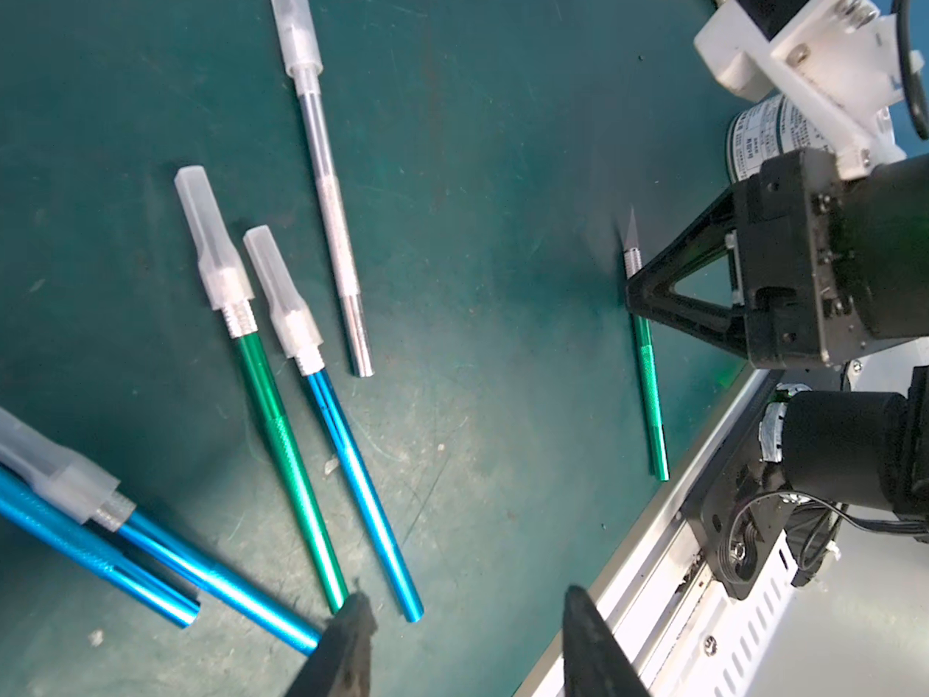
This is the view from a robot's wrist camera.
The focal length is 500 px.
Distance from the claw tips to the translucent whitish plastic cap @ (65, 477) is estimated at 4.4 inches.
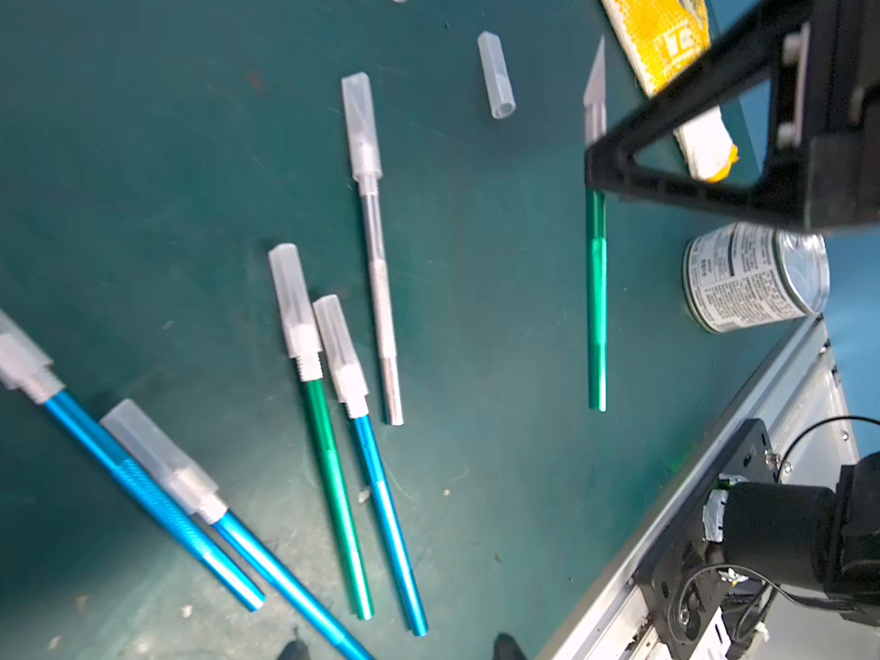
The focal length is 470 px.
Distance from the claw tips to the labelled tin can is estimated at 13.2 inches.
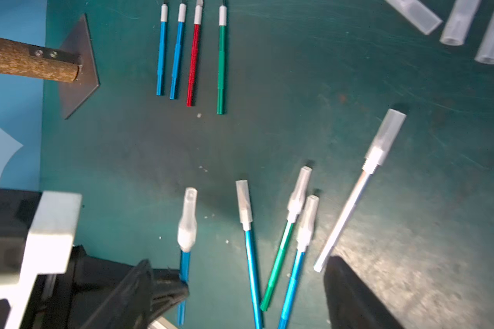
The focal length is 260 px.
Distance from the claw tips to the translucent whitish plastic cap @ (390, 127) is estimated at 6.5 inches.
